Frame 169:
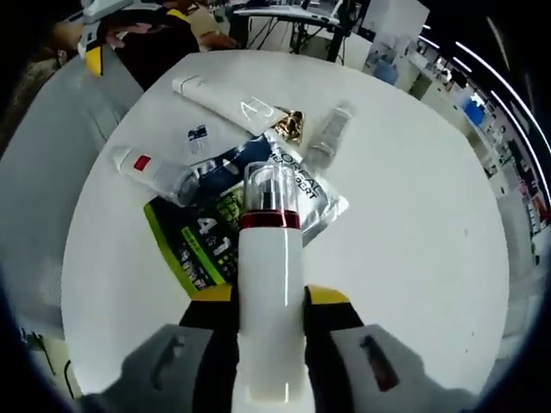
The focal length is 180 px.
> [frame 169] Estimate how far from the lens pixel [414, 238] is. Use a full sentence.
The camera depth at pixel [414, 238] is 16 centimeters.
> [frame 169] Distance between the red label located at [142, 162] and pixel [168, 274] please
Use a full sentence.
As the crow flies, the red label located at [142, 162] to pixel [168, 274] is 10 centimeters.
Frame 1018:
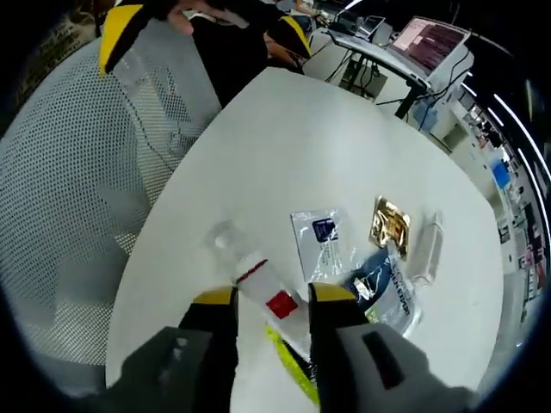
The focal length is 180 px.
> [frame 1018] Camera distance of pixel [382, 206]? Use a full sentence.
From where the picture was taken, pixel [382, 206] is about 19 centimeters away.
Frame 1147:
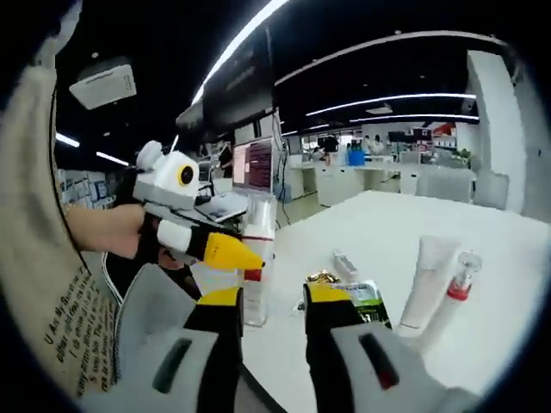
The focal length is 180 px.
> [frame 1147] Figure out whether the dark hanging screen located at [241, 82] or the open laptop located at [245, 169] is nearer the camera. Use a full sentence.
Of the open laptop located at [245, 169] and the dark hanging screen located at [241, 82], the shallower in depth is the dark hanging screen.
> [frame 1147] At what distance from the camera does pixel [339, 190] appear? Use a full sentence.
The photo places pixel [339, 190] at a depth of 285 centimeters.
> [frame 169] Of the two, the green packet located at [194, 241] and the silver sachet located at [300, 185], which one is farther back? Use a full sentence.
Looking at the green packet located at [194, 241] and the silver sachet located at [300, 185], the one further back is the silver sachet.
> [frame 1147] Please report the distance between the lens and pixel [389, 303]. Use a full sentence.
The distance between the lens and pixel [389, 303] is 27 centimeters.
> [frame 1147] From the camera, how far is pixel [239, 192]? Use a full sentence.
The photo places pixel [239, 192] at a depth of 89 centimeters.
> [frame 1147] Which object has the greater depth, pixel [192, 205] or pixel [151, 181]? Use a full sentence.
Between pixel [192, 205] and pixel [151, 181], the one lying at greater depth is pixel [192, 205].
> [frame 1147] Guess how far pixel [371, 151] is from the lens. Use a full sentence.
The camera sees pixel [371, 151] at a depth of 461 centimeters.
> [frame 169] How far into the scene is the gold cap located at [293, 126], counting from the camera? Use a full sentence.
Relative to the camera, the gold cap located at [293, 126] sits at a depth of 20 centimeters.
